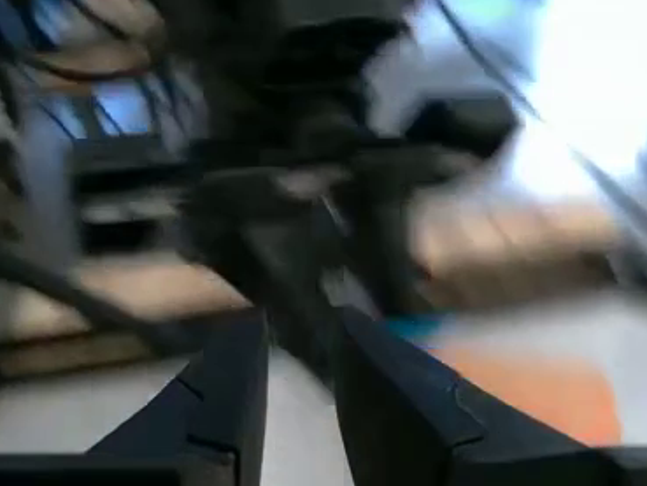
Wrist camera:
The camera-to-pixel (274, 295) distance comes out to 19.9 centimetres.
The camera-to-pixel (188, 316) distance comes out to 63.1 centimetres.
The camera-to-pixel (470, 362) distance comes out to 57.9 centimetres.
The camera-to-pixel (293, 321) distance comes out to 19.6 centimetres.
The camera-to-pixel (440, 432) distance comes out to 6.4 centimetres.
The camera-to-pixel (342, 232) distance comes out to 22.3 centimetres.
